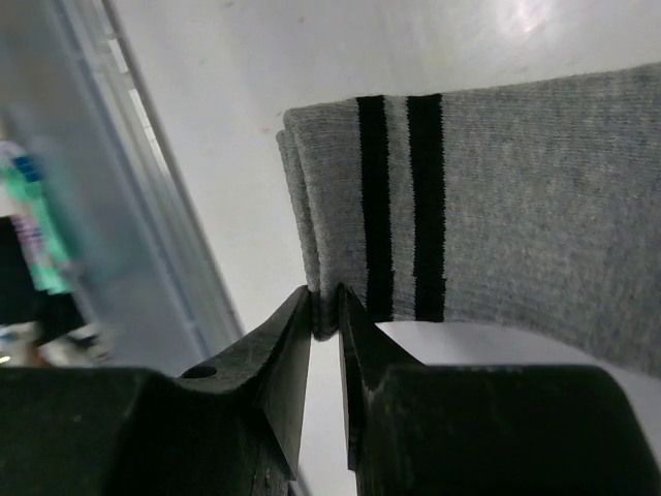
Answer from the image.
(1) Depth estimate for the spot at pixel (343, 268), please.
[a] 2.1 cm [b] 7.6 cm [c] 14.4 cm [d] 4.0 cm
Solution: c
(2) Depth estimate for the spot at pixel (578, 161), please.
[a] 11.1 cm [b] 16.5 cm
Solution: a
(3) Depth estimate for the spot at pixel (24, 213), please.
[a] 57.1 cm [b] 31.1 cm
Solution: a
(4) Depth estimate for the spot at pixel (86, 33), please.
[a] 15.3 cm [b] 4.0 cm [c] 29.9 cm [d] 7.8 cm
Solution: c
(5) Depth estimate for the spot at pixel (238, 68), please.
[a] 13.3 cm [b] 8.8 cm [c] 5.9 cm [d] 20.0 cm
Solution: d
